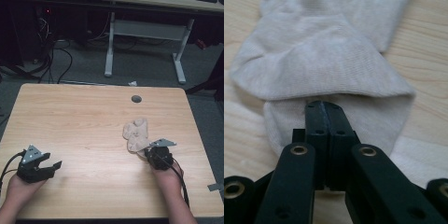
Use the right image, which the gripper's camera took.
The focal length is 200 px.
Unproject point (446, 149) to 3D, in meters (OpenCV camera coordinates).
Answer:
(0.060, 0.021, 0.122)

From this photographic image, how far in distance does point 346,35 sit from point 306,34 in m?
0.025

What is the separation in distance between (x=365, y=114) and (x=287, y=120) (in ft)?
0.127

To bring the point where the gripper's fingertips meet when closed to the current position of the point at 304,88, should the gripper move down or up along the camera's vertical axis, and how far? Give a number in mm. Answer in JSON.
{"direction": "up", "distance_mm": 18}

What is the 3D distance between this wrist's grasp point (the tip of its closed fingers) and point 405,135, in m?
0.047

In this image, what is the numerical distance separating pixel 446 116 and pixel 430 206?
0.092 metres

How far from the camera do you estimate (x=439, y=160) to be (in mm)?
119

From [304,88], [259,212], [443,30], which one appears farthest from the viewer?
[443,30]

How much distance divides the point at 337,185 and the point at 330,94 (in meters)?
0.046

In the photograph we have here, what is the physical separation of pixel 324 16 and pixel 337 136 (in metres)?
0.097

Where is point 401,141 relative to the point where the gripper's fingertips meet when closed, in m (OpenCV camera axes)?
(0.043, 0.009, 0.003)

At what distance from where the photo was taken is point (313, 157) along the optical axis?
0.067 metres

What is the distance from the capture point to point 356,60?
0.353 feet

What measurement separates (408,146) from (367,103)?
1.42 inches

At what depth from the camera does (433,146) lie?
12.2 centimetres

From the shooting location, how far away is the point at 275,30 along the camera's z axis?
4.86 inches

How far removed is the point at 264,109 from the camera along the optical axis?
3.85 inches

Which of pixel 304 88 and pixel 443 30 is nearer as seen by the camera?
pixel 304 88

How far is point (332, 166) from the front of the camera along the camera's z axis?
0.077m

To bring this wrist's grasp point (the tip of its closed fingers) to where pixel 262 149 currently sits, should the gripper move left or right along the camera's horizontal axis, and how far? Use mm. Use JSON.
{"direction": "left", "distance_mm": 30}

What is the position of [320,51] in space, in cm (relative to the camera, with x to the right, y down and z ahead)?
(-0.8, -3.2, 10.8)

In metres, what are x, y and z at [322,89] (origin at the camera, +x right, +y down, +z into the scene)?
(-0.007, -0.011, 0.098)

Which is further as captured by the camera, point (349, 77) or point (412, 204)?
point (349, 77)

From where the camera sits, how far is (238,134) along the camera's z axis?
10.5cm

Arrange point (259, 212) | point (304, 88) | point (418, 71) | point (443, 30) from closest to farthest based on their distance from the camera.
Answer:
point (259, 212), point (304, 88), point (418, 71), point (443, 30)

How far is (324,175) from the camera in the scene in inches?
3.09

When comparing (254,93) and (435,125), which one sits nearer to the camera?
(254,93)
